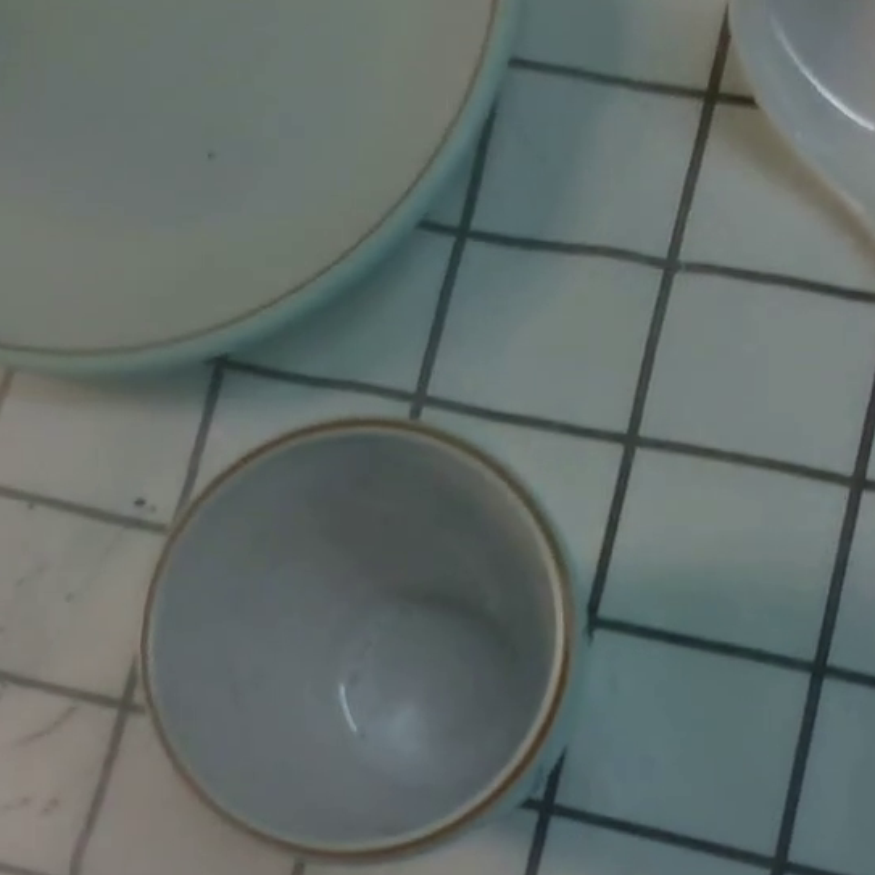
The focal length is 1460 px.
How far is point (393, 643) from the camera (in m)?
0.31
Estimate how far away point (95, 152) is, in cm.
33.9
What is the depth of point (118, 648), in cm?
32.2
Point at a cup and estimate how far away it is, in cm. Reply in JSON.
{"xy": [360, 634], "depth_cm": 31.1}
